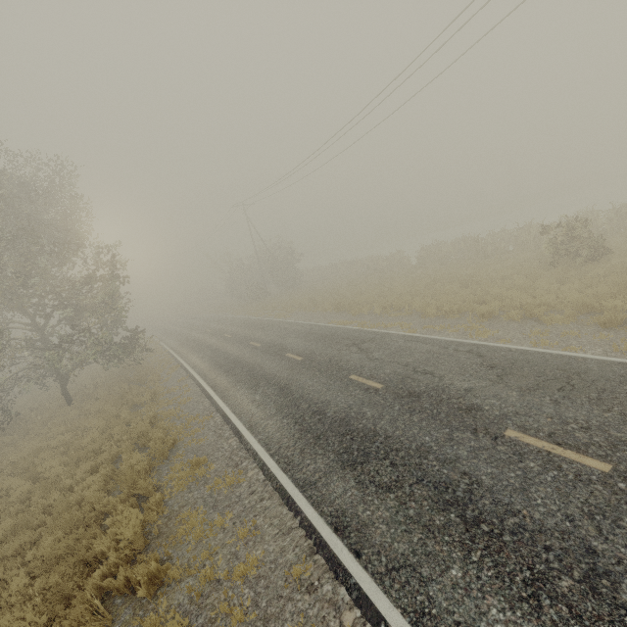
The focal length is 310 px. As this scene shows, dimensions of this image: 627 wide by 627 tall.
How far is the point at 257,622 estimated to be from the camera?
438cm

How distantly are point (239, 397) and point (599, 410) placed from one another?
33.0ft

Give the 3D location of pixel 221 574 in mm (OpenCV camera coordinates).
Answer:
(-1516, 4320, 5188)

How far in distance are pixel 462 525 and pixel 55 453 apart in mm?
14483

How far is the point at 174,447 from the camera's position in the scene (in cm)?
998

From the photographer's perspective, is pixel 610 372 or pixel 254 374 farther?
pixel 254 374

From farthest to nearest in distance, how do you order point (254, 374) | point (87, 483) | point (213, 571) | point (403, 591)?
point (254, 374) > point (87, 483) > point (213, 571) > point (403, 591)

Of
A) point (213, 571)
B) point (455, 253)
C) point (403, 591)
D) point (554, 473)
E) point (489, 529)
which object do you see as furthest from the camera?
point (455, 253)

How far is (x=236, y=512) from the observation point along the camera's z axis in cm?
646

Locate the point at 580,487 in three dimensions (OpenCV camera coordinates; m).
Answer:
(3.82, 2.49, 4.48)

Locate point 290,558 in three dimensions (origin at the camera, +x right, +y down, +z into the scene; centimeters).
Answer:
(-38, 401, 512)

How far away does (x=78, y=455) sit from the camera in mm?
10703

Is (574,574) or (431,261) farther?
(431,261)

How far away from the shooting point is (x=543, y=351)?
837 centimetres

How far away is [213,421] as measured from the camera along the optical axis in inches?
426

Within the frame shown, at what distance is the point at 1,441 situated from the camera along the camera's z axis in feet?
52.7

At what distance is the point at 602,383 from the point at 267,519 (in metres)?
7.26

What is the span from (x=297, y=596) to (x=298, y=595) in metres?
0.02

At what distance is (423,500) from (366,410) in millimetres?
3003

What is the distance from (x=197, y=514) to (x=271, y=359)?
8.17 metres

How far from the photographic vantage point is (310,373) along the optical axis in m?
11.5
